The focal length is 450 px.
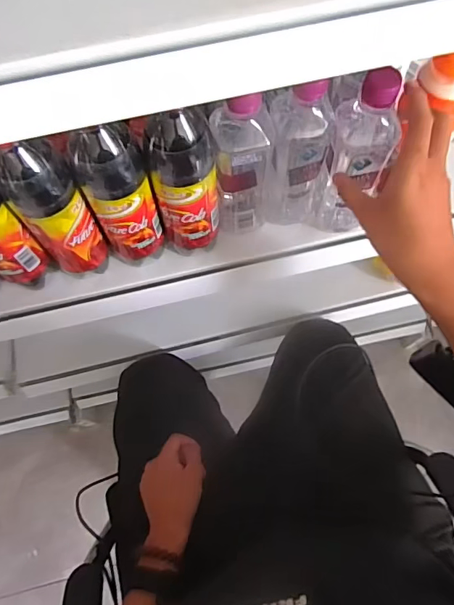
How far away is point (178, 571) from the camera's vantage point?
50.6 cm

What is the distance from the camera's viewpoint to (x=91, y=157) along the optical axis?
1.203 ft

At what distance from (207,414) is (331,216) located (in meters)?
0.406

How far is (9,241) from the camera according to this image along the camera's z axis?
0.423 metres

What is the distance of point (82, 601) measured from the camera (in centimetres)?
52.2

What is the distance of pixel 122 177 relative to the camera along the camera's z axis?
391mm

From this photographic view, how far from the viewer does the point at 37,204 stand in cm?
39.0

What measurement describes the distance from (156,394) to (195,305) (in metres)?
0.170

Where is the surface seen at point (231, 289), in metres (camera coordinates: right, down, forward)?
(0.009, -0.023, 0.812)

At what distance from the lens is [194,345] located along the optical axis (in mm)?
824

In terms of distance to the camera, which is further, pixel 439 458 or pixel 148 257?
pixel 439 458

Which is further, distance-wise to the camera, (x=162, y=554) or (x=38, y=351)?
(x=38, y=351)

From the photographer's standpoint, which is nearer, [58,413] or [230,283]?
[230,283]

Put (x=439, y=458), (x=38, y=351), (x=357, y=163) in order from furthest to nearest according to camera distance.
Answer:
(x=38, y=351) > (x=439, y=458) > (x=357, y=163)

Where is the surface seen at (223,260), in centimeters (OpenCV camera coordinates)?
(-0.5, -5.0, 53.0)

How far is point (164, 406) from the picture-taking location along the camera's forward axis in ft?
2.439

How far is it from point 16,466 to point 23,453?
38 mm

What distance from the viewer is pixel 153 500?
55.8 cm

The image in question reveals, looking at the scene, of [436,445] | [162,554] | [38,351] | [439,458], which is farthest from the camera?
[436,445]

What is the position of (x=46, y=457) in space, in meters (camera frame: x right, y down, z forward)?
(-0.470, 0.402, 1.159)

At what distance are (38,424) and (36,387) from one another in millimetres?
402

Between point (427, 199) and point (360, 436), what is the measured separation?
1.200 feet

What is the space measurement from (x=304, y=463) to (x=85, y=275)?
0.378 meters
